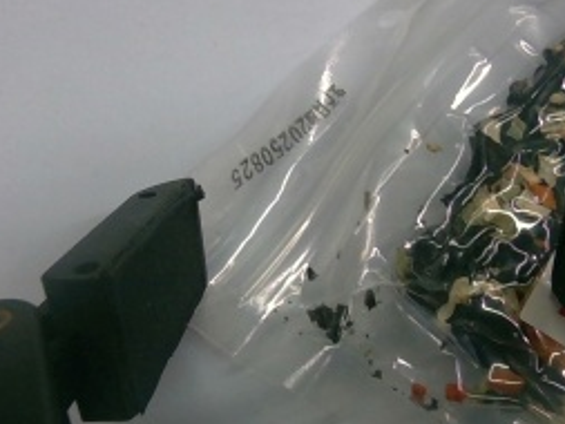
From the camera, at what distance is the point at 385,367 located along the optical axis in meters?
0.090

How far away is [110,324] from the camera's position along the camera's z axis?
0.067 meters

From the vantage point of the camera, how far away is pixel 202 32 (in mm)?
134

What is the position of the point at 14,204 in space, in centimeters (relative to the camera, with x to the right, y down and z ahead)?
(-5.5, -0.1, 10.9)

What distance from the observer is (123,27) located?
0.133 metres

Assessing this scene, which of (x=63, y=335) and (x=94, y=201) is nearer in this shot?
(x=63, y=335)

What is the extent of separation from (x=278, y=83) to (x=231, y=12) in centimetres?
2.7

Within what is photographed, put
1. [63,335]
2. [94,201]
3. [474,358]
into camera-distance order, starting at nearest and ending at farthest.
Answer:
[63,335], [474,358], [94,201]

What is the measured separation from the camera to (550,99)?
0.391 feet

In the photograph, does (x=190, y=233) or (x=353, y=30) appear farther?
(x=353, y=30)

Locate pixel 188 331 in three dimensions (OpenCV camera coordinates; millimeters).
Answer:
(-18, 24, 98)

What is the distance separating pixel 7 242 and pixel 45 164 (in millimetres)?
19

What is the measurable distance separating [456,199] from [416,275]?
0.021m

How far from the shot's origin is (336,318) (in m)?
0.094

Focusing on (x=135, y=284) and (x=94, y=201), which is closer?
(x=135, y=284)

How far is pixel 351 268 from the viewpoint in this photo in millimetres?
99

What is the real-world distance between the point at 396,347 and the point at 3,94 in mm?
104

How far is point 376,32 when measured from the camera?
0.446ft

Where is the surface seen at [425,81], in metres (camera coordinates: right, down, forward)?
(0.037, -0.034, 0.123)

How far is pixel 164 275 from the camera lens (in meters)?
0.080

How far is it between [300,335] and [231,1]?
96 mm

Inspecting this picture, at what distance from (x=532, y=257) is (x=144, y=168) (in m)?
0.089

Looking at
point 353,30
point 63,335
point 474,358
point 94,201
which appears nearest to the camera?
point 63,335
